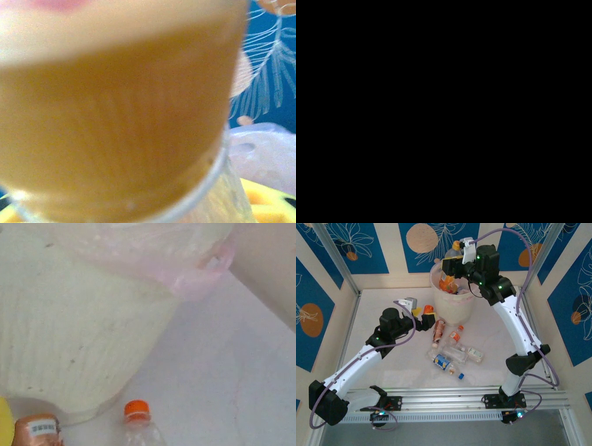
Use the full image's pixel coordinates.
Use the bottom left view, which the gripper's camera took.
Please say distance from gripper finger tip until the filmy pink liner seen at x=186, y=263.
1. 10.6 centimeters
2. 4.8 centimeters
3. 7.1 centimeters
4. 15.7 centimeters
4
